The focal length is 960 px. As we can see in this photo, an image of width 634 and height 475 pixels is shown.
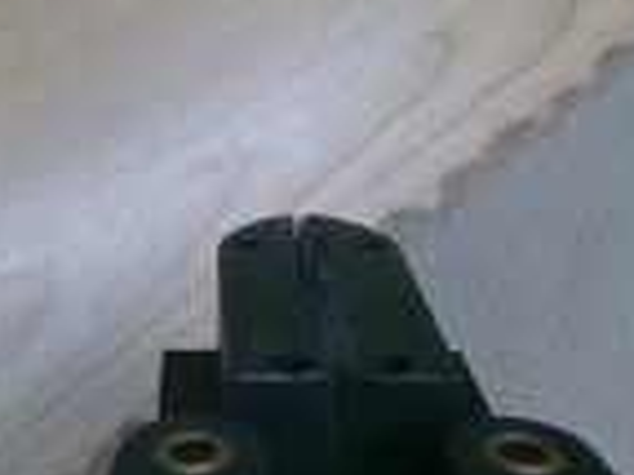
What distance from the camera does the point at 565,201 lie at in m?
0.169

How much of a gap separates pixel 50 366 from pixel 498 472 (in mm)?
81

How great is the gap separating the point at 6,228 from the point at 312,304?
0.224 feet

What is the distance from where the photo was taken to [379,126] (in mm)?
166

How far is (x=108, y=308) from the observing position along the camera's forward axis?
142mm

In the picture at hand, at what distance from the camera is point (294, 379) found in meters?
0.081

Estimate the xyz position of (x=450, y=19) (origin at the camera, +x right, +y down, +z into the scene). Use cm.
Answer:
(2.3, -3.9, 17.8)

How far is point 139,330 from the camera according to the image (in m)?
0.142

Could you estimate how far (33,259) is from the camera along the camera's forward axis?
0.465 ft

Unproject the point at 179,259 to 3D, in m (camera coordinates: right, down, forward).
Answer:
(-0.022, 0.003, 0.148)

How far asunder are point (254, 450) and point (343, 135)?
0.315ft

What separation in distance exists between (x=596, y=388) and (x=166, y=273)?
7.0 cm

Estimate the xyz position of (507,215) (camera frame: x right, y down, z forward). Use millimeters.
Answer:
(31, -4, 165)

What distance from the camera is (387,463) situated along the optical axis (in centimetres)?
8.3

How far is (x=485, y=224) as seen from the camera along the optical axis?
16.3cm

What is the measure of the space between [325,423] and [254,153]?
0.082 m

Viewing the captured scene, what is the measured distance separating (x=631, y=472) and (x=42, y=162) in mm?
103

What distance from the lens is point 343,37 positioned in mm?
171
